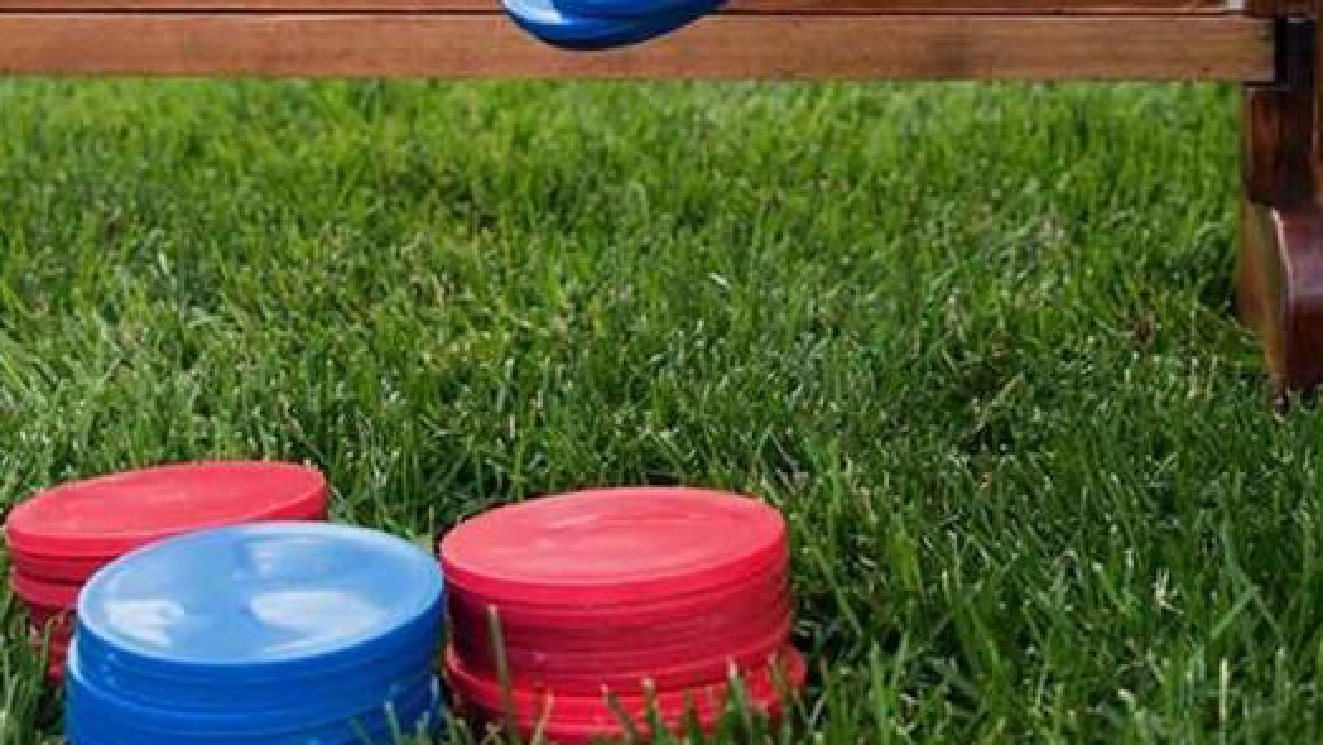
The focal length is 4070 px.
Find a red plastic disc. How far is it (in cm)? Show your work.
Location: (624, 708)
Opposite edges: (468, 710), (801, 688)
Apparent size = √((801 − 468)² + (710 − 688)²) = 334 px
Physical size ≈ 11.3 cm
Distance from the camera = focal length × physical size / apparent size = 4070 × 11.3 / 334 = 137.7 cm
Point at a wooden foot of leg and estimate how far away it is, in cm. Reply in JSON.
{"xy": [1316, 291], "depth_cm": 181.0}
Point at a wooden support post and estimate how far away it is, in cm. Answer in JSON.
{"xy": [1306, 1], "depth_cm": 189.4}
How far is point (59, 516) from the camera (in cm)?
149.1
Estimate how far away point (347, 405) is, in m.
1.759
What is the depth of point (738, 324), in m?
1.875
